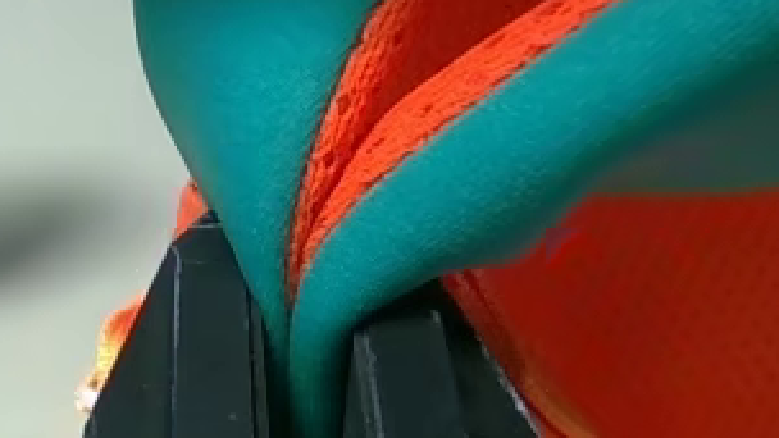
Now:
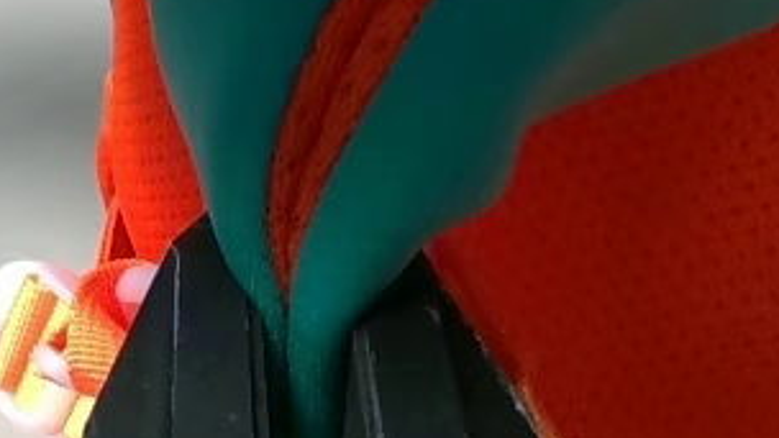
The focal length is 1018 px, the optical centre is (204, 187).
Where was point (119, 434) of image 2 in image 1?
on the gripper
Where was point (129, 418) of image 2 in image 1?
on the gripper
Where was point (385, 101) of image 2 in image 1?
moved
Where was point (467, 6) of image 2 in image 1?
moved
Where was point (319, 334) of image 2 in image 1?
moved
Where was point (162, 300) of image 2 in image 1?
on the gripper
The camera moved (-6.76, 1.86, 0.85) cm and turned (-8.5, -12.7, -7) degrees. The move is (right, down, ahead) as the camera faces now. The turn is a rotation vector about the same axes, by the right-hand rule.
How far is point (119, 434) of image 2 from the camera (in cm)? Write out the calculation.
Same point in image 1: it moves with the camera, so can't triangulate
Depth by eye: about 8.8 cm
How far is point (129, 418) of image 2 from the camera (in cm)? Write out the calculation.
Same point in image 1: it moves with the camera, so can't triangulate
Depth by eye: about 8.9 cm
